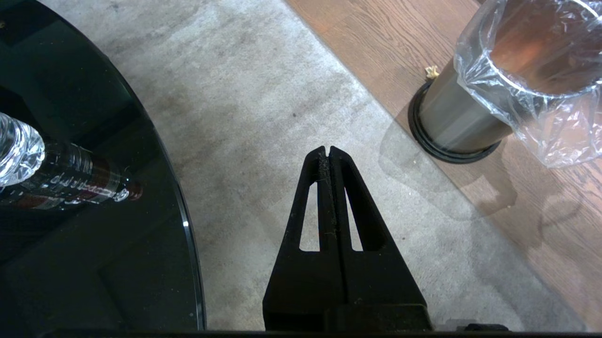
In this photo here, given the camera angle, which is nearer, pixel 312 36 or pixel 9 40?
pixel 9 40

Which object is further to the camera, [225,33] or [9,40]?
[225,33]

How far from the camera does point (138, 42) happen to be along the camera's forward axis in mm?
865

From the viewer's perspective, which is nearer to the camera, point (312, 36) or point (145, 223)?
point (145, 223)

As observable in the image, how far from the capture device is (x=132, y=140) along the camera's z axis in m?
0.305

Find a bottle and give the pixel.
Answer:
(56, 178)

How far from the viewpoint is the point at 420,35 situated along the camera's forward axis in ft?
2.787

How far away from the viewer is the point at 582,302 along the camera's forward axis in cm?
66.9

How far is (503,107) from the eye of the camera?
46.9cm

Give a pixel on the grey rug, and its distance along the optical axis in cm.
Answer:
[263, 103], 80.6 cm

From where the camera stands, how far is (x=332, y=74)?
2.694 ft

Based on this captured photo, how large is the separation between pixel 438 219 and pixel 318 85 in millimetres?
454

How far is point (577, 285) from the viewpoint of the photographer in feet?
2.224

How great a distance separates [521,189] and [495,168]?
0.077 m

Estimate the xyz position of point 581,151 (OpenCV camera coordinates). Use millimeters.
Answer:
(439, -39, 474)

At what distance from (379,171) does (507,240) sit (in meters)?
0.332

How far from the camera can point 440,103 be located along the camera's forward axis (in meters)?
0.654

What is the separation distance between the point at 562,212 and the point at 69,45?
3.222 ft

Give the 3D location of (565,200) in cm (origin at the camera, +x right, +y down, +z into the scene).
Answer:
(63.2, 5.8, 72.4)
